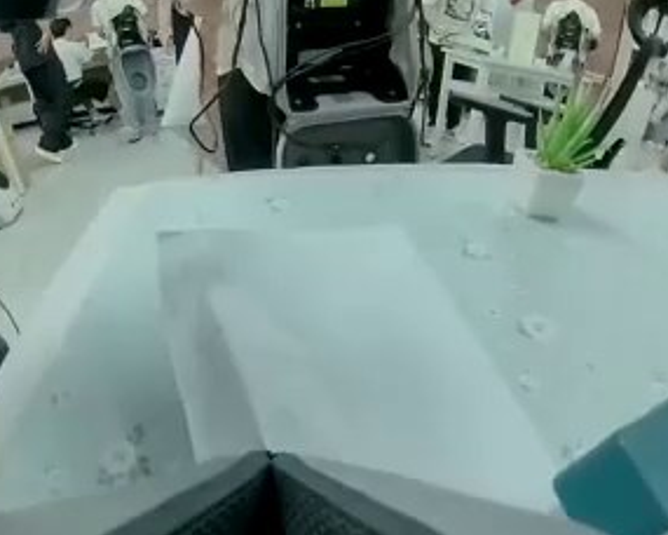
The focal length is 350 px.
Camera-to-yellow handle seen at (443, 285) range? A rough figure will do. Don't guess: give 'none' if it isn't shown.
none
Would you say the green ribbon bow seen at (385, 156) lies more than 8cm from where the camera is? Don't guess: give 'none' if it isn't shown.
none
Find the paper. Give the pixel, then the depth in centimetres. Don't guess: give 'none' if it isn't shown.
(338, 348), 18cm
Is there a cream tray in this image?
no
